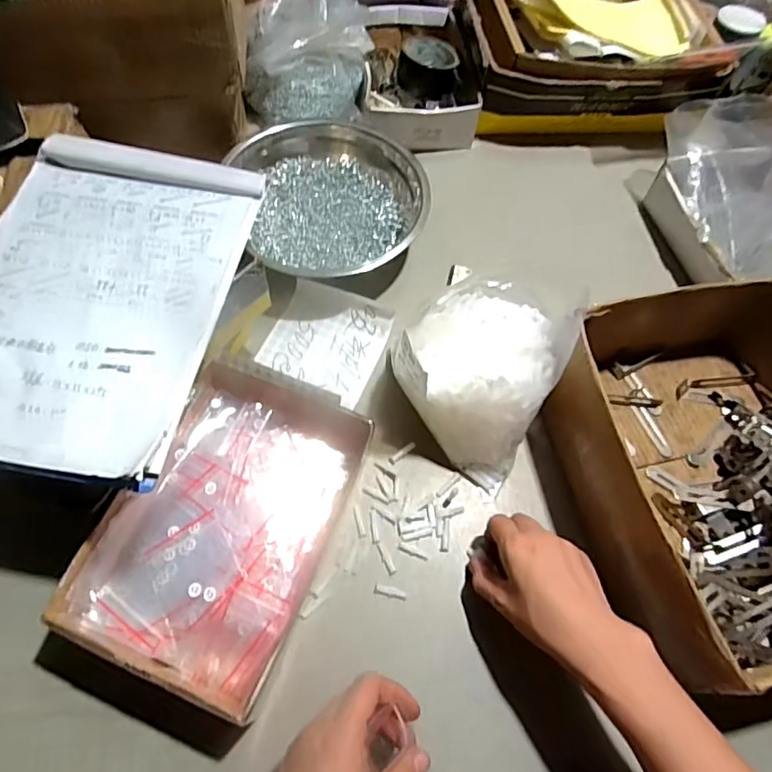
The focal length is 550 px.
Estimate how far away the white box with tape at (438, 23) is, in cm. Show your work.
Opposite edges: (421, 5), (421, 152)
True size ~ 21.9 cm
Size in the image = 152 - 5 = 147 px
Distance = focal length * true size / size in the image = 550 * 21.9 / 147 = 81.9 cm
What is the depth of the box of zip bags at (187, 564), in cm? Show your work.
Opposite edges: (293, 379), (141, 679)
True size ~ 29.7 cm
Size in the image = sqrt((293 - 141)**2 + (679 - 379)**2) = 336 px
Distance = focal length * true size / size in the image = 550 * 29.7 / 336 = 48.6 cm
